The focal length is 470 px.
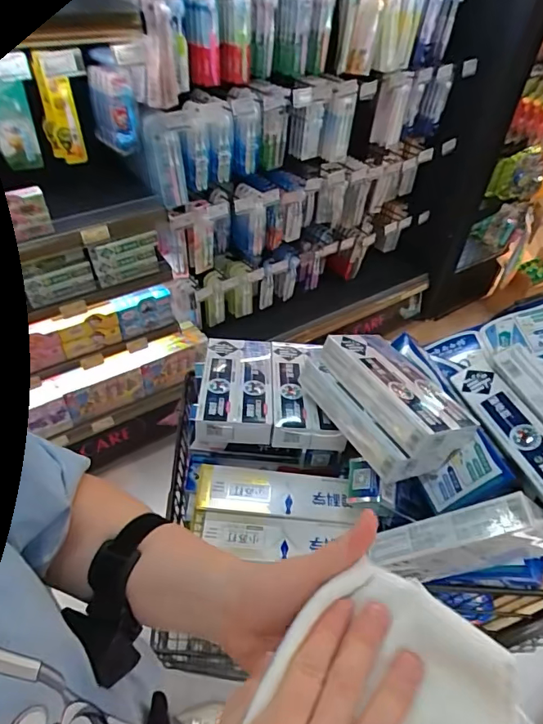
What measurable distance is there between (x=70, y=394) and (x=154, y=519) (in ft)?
4.181

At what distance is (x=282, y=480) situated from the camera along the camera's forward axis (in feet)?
2.105

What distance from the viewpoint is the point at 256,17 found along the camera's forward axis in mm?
1324

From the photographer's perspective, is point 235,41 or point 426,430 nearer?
point 426,430

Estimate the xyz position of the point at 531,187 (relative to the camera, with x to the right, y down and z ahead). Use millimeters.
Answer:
(1119, -750, 2035)

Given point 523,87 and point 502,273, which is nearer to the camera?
point 523,87

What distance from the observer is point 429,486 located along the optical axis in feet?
1.955

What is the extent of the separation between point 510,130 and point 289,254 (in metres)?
1.015

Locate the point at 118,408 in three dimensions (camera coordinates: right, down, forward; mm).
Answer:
(-547, 166, 1698)

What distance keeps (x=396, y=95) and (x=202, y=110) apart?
0.769 meters

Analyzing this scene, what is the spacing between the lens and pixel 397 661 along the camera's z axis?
0.855 feet

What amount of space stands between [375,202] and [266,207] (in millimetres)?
680

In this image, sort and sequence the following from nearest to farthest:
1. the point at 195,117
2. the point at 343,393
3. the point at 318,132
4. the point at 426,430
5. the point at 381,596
the point at 381,596 → the point at 426,430 → the point at 343,393 → the point at 195,117 → the point at 318,132

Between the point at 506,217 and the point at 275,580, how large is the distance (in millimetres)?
2444

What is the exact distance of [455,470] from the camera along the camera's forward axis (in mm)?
583

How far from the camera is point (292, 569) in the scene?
30.8cm

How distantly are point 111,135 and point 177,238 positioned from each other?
349 mm

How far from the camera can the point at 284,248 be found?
1881 mm

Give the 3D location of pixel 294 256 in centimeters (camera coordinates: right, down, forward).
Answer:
(9.3, -42.1, 189.7)

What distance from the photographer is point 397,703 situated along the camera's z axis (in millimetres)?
247

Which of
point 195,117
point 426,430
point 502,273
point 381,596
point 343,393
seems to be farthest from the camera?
point 502,273

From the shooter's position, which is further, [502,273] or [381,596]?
[502,273]

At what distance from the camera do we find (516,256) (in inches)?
95.26
